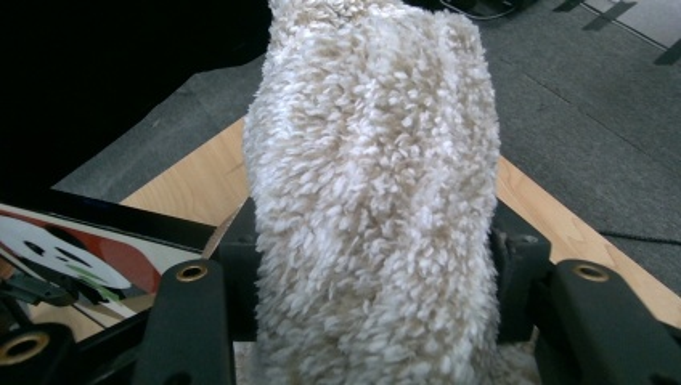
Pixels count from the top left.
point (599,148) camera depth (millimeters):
1092
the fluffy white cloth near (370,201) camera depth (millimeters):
67
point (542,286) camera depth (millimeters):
70
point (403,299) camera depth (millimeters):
65
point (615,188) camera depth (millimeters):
1033
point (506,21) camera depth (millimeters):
1362
